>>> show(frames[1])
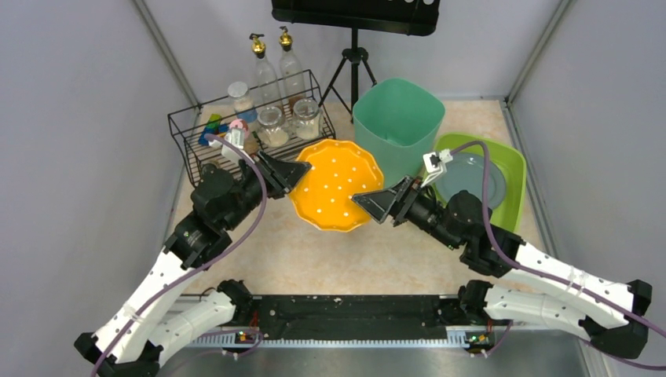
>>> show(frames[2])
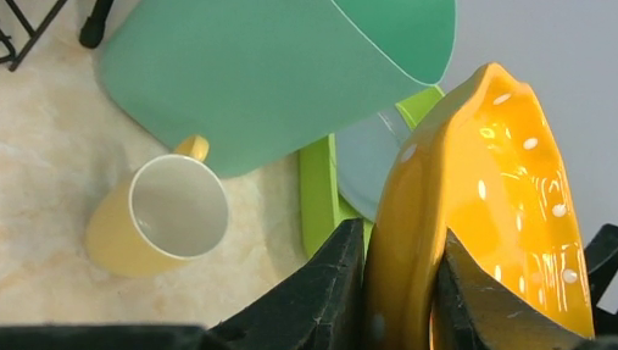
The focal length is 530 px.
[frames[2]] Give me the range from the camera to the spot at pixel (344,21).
35.7 centimeters.
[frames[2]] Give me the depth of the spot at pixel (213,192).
43.6 centimeters.
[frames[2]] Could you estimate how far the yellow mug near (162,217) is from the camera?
47.6 centimeters.
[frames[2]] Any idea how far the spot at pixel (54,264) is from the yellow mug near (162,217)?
8.5 centimeters.
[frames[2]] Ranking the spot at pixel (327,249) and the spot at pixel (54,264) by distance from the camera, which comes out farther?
The spot at pixel (54,264).
